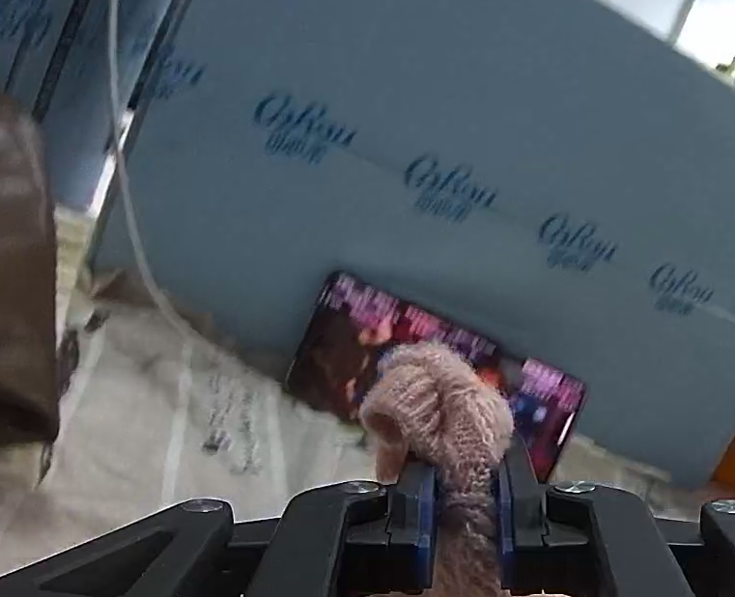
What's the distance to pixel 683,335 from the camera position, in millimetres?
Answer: Approximately 449 millimetres
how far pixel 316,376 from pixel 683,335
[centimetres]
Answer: Approximately 24.7 centimetres
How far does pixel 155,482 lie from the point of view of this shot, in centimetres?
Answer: Approximately 25.3 centimetres
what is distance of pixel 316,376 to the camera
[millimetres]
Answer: Approximately 384 millimetres
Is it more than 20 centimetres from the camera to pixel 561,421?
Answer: Yes
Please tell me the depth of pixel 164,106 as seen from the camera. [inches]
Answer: Approximately 13.9 inches
